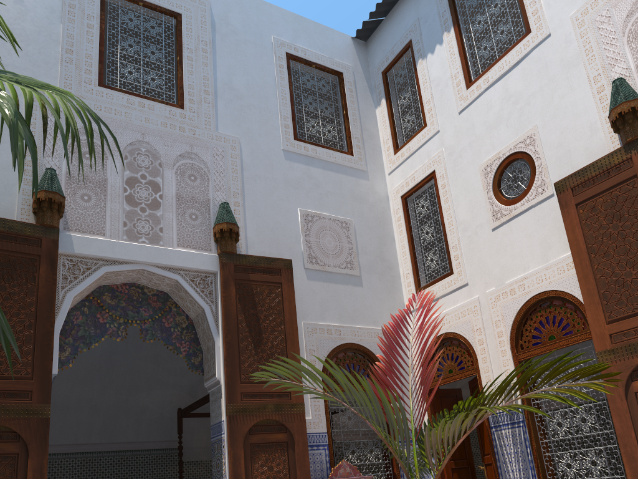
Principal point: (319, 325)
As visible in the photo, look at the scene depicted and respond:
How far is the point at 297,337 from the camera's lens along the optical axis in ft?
13.4

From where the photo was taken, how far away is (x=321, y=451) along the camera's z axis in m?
4.03

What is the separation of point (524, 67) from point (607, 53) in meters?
0.66

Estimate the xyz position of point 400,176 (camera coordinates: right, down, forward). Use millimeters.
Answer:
(763, -1397, 5121)

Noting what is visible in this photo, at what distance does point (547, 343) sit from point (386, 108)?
9.77ft

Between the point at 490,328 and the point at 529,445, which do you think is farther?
the point at 490,328

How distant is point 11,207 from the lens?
3451 mm

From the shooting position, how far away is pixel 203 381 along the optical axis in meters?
6.66

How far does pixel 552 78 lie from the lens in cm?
373

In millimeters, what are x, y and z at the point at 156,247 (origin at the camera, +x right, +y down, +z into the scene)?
(-1145, -553, 3850)

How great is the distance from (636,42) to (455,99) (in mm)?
1511

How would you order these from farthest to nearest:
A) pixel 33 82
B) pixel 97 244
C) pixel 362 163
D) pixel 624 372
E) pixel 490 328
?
pixel 362 163, pixel 490 328, pixel 97 244, pixel 624 372, pixel 33 82

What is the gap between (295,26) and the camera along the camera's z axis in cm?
531

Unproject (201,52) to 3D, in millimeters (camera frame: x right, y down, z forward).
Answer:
(-991, -2302, 4604)

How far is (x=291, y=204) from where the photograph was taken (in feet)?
15.1

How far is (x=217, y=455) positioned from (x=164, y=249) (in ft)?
4.90

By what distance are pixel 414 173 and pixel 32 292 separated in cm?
329

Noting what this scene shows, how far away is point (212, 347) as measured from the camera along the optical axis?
3.93 m

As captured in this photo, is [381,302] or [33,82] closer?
[33,82]

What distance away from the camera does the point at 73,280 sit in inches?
138

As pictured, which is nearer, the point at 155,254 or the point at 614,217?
the point at 614,217

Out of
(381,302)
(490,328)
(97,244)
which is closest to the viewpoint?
(97,244)

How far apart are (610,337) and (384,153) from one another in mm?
3001
